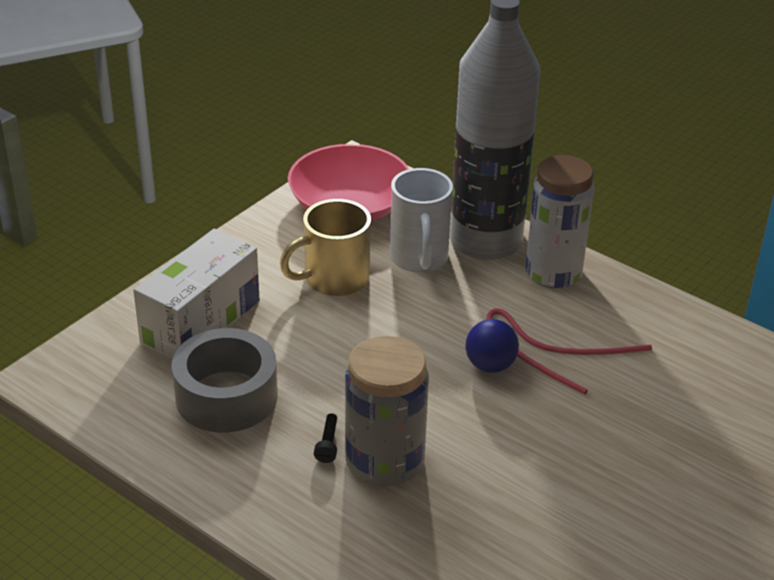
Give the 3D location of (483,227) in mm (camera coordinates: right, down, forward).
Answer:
(111, -72, 1595)

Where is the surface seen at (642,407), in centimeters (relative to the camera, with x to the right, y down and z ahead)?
(26.5, 12.2, 143.4)

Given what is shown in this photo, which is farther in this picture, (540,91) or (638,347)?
(540,91)

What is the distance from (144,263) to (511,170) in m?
1.703

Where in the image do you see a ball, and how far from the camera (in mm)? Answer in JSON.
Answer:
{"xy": [492, 345], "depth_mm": 1433}

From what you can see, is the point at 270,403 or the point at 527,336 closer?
the point at 270,403

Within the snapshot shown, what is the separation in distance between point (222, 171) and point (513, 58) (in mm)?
1995

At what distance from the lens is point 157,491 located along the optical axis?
1331 mm

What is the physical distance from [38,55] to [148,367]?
165.2cm

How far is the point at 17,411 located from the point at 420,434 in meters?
0.423

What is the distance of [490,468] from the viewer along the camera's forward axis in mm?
1362

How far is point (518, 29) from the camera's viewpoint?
4.837 ft

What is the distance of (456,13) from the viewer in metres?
4.054

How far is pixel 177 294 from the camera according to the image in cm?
144.3

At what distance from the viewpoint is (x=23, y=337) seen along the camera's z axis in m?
2.902

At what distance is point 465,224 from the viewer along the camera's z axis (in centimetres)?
160.5

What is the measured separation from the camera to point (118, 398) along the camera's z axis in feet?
4.690
